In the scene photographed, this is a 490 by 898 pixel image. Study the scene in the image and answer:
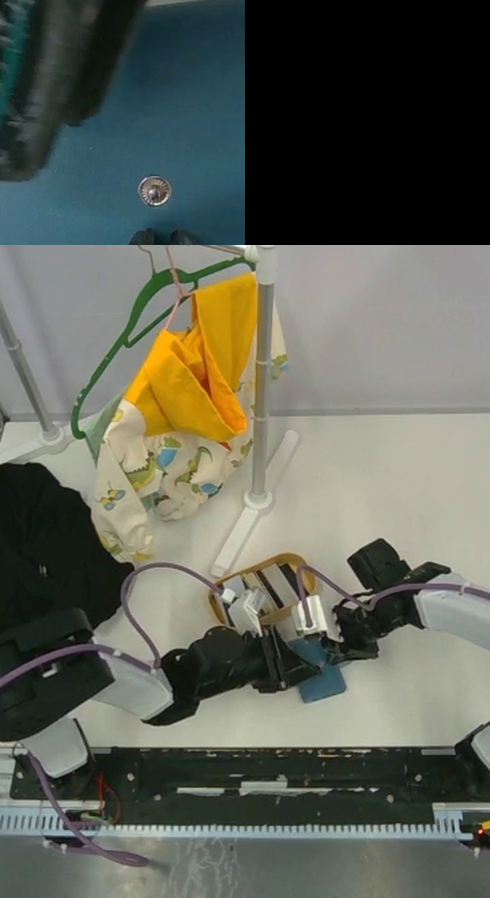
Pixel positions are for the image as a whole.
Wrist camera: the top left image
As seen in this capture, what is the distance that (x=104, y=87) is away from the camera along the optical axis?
119 mm

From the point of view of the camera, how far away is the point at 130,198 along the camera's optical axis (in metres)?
0.147

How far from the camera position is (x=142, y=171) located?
0.146m

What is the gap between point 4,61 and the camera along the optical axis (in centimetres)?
8.5

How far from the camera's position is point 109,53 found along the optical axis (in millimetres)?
111

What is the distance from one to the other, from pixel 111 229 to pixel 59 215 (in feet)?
0.049

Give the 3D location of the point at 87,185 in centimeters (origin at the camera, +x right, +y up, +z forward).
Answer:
(-0.9, -1.7, 14.8)

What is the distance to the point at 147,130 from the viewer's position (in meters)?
0.145

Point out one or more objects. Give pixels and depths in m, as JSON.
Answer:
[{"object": "card holder", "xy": [241, 90], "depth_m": 0.142}, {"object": "metal stud", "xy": [153, 191], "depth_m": 0.146}]

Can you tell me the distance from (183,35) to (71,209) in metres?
0.056

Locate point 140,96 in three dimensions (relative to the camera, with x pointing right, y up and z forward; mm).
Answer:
(5, 7, 145)

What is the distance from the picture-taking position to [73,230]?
0.491 ft

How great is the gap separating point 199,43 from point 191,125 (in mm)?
22

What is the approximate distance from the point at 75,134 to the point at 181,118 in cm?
2.9

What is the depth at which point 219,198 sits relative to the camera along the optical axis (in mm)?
144
